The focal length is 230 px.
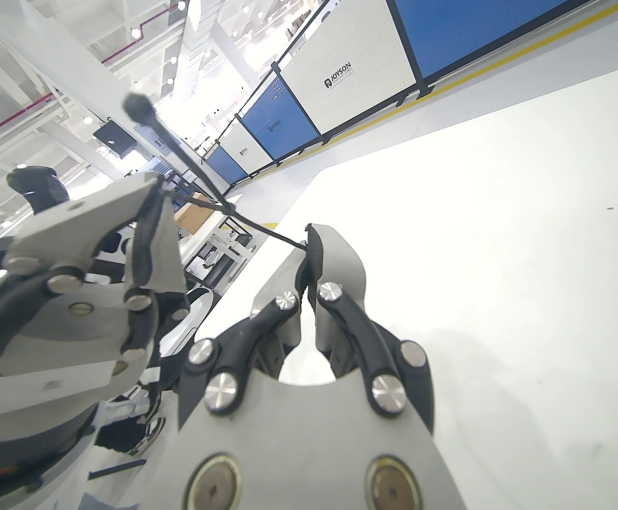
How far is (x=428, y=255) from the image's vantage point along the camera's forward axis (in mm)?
263

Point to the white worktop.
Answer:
(484,217)

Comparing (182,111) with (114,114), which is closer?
(114,114)

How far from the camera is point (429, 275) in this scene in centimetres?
24.7

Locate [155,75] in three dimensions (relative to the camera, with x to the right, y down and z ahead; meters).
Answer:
(-3.919, -4.162, 5.326)

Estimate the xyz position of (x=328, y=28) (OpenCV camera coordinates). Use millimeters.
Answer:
(140, -1926, 1946)

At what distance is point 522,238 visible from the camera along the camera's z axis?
21.1 cm

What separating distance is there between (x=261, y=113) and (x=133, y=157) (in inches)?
146.56

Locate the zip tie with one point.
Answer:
[186,159]

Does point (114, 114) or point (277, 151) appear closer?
point (277, 151)

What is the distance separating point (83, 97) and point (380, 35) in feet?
17.059

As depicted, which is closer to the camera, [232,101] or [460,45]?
[460,45]

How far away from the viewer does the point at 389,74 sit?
203.0 cm

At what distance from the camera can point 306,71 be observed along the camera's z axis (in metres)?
2.318

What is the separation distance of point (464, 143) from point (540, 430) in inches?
14.08

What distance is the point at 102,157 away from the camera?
5.188 meters

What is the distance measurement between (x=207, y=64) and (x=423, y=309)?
691.8 cm

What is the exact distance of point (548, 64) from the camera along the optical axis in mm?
1236

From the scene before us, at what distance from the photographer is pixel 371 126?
2250 millimetres
